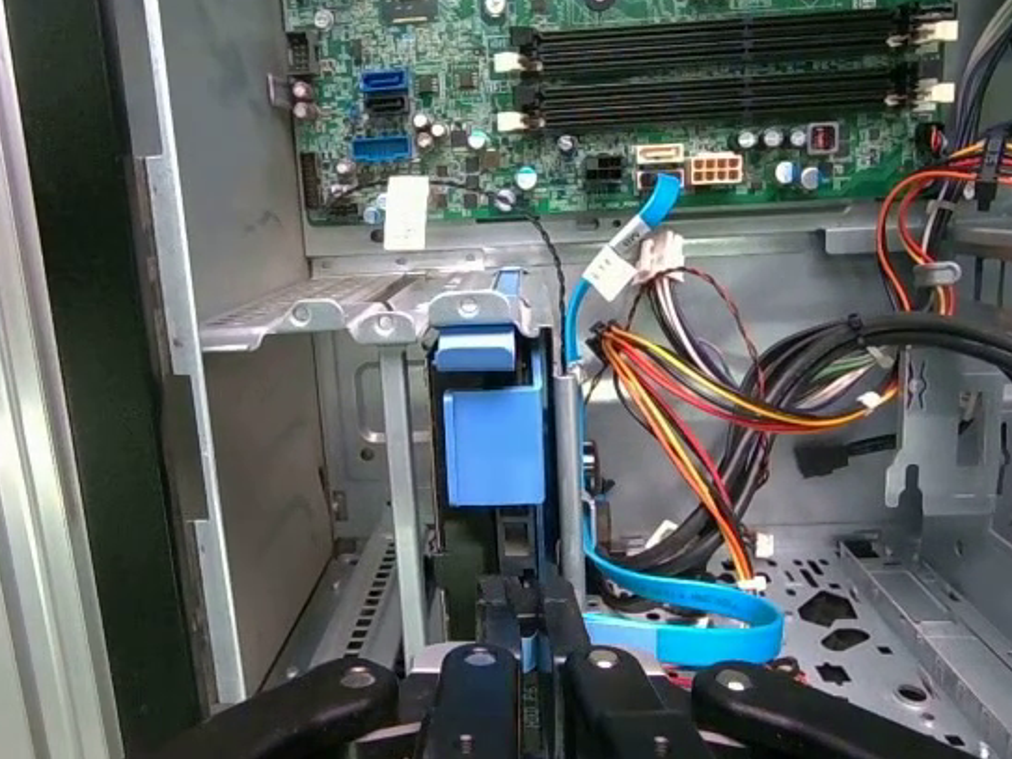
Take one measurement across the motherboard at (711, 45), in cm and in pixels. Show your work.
Actual size ~ 23.8 cm
Endpoints: (289, 45), (942, 45)
Size in pixels = 942 - 289 = 653 px
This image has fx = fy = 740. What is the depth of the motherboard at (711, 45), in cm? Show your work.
Distance = focal length * actual size / size in pixels = 740 * 23.8 / 653 = 27.0 cm
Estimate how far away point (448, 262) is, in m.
0.31
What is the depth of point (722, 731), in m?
0.10
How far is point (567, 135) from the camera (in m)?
0.28
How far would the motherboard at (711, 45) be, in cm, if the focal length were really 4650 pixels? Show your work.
Distance = focal length * actual size / size in pixels = 4650 * 23.8 / 653 = 169.5 cm
